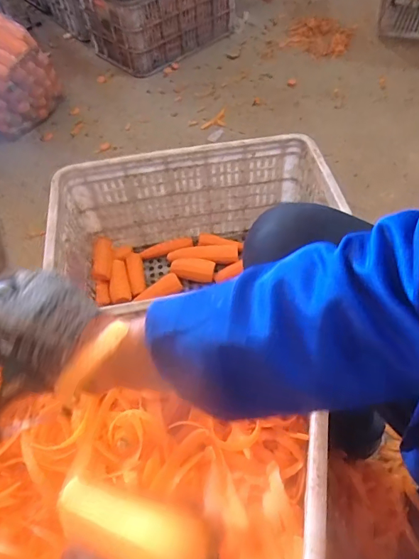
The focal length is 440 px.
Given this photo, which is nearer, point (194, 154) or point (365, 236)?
point (365, 236)

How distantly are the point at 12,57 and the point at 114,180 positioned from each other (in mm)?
696

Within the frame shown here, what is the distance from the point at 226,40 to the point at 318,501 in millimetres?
1785

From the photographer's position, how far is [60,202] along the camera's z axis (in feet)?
2.769

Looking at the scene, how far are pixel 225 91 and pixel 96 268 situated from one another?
0.897 metres

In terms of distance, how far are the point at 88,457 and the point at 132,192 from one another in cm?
54.7

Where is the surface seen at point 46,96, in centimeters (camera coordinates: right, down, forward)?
(-55.4, -62.7, 147.1)

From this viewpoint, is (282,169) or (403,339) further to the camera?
(282,169)

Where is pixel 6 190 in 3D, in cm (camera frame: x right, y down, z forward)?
(-60.2, -26.7, 131.1)

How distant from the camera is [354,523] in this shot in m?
0.668

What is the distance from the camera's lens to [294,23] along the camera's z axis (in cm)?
181.7

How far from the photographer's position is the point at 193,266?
3.230 ft

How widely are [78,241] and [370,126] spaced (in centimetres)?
90.7

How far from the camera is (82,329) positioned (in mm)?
354

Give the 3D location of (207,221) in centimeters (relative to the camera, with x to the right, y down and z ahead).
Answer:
(-0.3, -14.3, 105.1)

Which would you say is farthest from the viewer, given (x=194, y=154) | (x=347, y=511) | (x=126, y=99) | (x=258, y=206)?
(x=126, y=99)

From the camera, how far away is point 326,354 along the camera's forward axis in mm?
307

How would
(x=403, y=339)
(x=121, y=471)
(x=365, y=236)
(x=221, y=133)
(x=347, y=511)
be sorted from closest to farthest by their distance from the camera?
(x=403, y=339) → (x=365, y=236) → (x=121, y=471) → (x=347, y=511) → (x=221, y=133)

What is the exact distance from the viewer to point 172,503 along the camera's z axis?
51.1 cm

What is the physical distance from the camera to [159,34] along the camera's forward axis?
1586 millimetres

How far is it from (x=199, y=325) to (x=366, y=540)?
0.536m

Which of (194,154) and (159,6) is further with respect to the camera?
(159,6)

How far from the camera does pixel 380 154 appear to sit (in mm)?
1220
